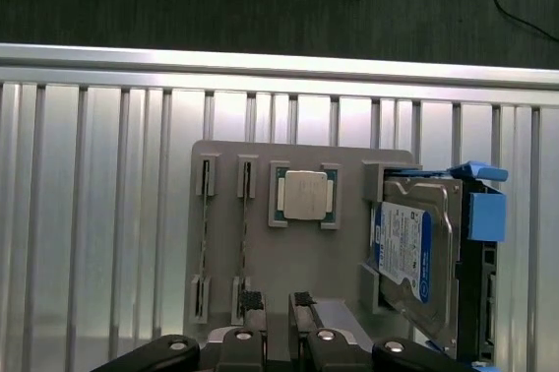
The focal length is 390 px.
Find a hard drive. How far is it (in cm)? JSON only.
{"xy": [437, 272], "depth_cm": 23.2}
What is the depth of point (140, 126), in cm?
36.7
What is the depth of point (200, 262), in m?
0.343
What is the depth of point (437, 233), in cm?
23.5
